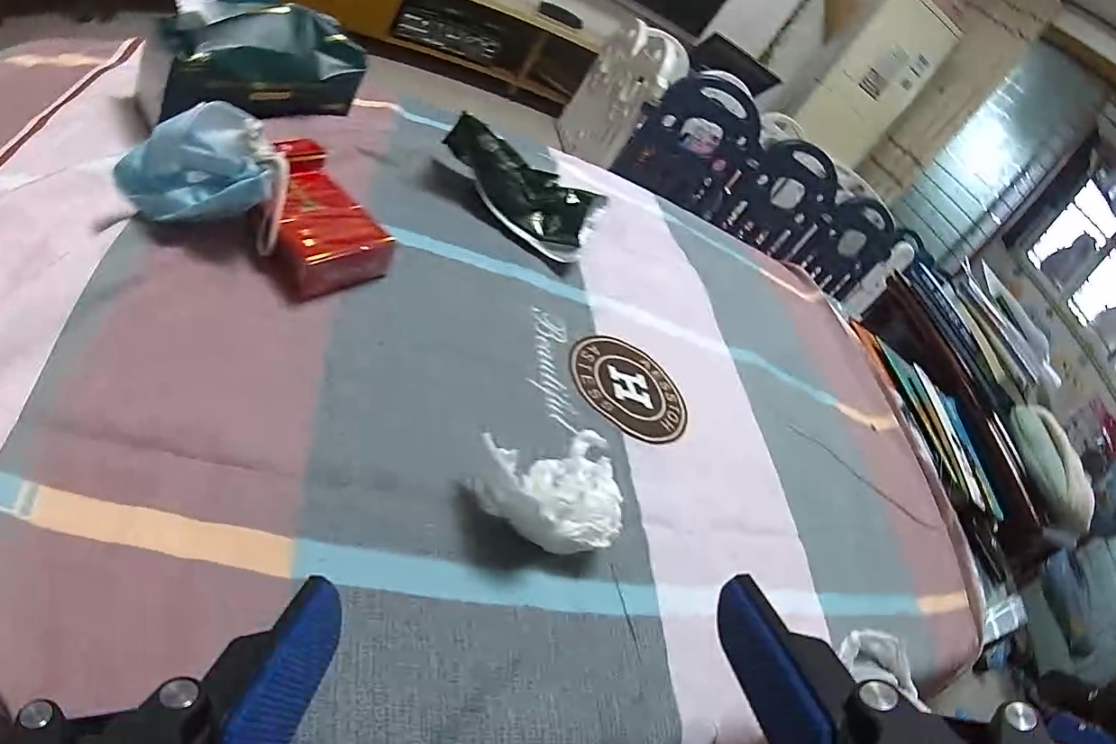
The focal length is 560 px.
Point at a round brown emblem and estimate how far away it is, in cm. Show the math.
Pixel: (628, 391)
Opposite edges: (575, 342), (683, 434)
Size in pixels = √((683 − 575)² + (434 − 342)²) = 142 px
Real size ≈ 8.3 cm
Distance = focal length × real size / size in pixels = 560 × 8.3 / 142 = 32.7 cm
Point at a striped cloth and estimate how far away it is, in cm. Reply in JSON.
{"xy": [189, 398], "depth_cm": 18.7}
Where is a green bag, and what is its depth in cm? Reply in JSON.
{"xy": [261, 59], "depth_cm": 27.1}
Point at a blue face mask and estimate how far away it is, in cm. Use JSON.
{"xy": [198, 163], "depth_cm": 20.7}
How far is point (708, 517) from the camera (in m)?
0.284
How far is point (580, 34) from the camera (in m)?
1.828
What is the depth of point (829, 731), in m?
0.065
